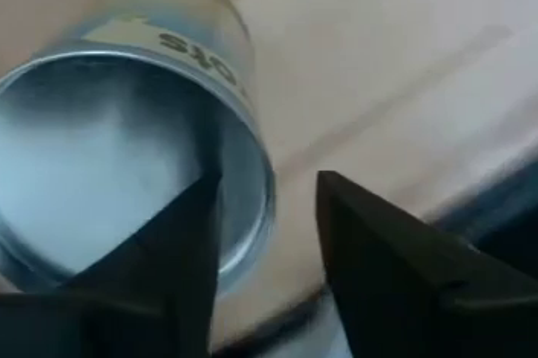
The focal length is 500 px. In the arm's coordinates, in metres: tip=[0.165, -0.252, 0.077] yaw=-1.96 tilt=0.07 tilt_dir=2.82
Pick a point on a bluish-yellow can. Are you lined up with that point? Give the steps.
Bluish-yellow can: pixel (105, 159)
Going straight down, the gripper lands at: (260, 180)
Offset right in the image ≈ -0.036 m
Offset up in the image ≈ 0.004 m
Image right, in the arm's axes = (cos(yaw), sin(yaw)) = (cos(-1.96), sin(-1.96)) = (-0.379, -0.925)
Image up, in the arm's axes = (-sin(yaw), cos(yaw)) = (0.925, -0.379)
Move = offset right × image right + offset up × image up = -0.036 × (-0.379, -0.925) + 0.004 × (0.925, -0.379) = (0.017, 0.032) m
Goal = tip + move = (0.165, -0.252) + (0.017, 0.032) = (0.182, -0.220) m
Distance to move = √(0.017² + 0.032²) = 0.036 m
Lined up (within 0.02 m)? 0.036 ≥ 0.02, so no
